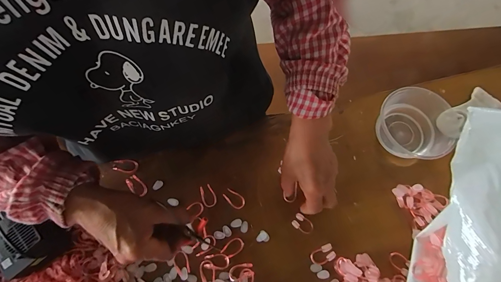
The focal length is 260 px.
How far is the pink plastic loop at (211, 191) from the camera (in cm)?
42.1
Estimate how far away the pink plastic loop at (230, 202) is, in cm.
42.1
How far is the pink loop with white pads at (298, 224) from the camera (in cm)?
40.8
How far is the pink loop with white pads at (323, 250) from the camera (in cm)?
40.0
